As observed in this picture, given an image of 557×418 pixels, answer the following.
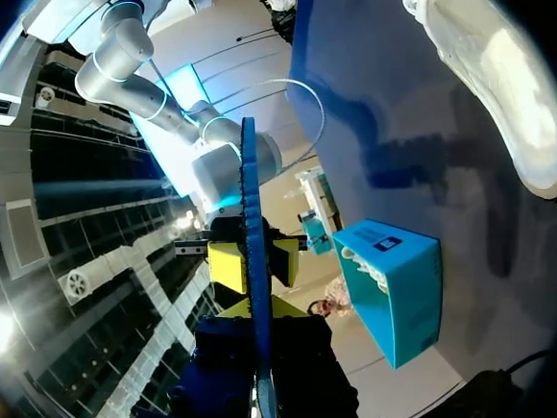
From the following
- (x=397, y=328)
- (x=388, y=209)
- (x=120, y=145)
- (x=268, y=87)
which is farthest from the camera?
(x=120, y=145)

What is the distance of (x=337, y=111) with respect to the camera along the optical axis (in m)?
0.53

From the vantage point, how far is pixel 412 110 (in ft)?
0.82

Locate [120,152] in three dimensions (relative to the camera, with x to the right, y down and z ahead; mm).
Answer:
(-4079, -1554, 3977)

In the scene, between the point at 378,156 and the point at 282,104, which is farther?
the point at 282,104

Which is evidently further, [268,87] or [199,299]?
[199,299]

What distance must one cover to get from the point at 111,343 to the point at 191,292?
9.994 feet

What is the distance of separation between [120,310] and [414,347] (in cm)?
464.7

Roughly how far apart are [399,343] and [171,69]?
282.8cm

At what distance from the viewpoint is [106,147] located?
3489mm

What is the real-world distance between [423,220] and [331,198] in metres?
1.58

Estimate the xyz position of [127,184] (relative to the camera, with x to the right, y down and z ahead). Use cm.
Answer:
(-368.4, -64.1, 395.7)

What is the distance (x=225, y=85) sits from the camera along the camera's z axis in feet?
6.11

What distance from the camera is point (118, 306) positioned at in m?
2.80

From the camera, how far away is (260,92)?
1.92m

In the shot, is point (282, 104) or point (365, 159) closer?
point (365, 159)

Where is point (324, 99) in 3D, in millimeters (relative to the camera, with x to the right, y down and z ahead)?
(148, -345, 565)

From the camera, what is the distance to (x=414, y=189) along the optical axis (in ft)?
1.12

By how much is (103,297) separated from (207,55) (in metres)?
4.40

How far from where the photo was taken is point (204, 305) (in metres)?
5.77

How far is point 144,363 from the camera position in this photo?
2636 millimetres

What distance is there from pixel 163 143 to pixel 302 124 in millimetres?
1184

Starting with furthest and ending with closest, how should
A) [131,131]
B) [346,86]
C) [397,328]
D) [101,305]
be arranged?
1. [131,131]
2. [101,305]
3. [346,86]
4. [397,328]
